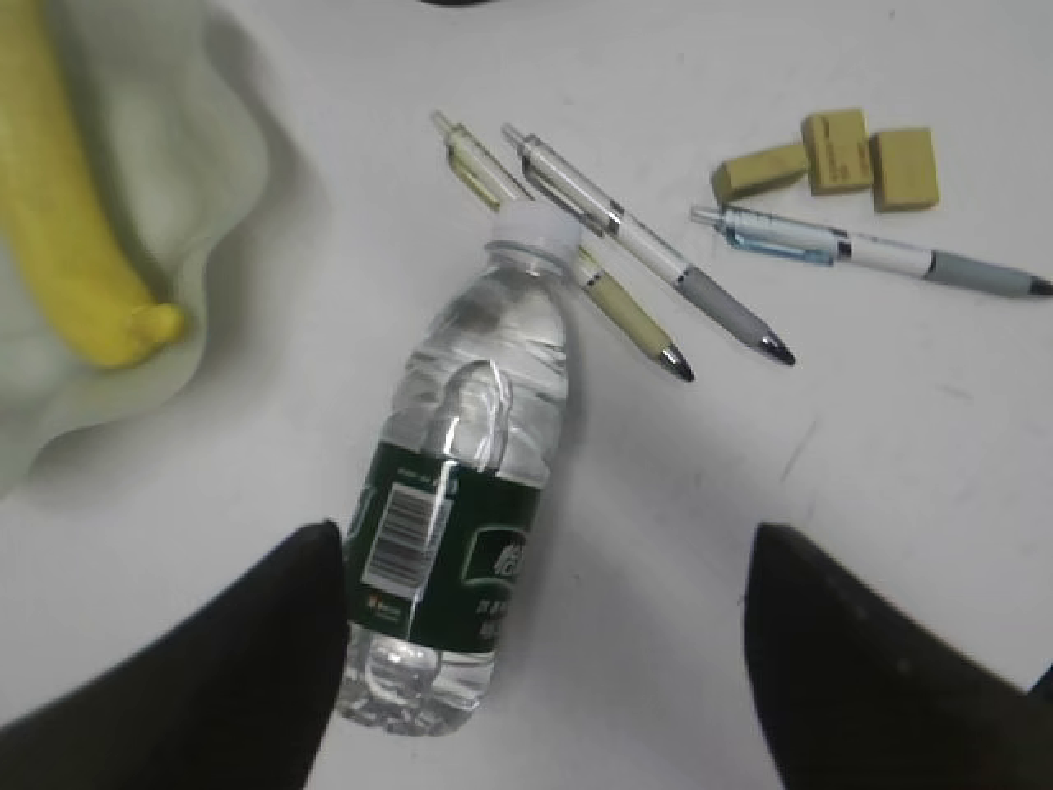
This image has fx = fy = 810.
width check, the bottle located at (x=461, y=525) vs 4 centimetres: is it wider Yes
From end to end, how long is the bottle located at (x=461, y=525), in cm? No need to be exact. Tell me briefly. The longest visible dimension of the bottle located at (x=461, y=525) is 18 centimetres.
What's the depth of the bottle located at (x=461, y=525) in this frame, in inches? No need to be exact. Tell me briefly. In this image, the depth of the bottle located at (x=461, y=525) is roughly 10 inches.
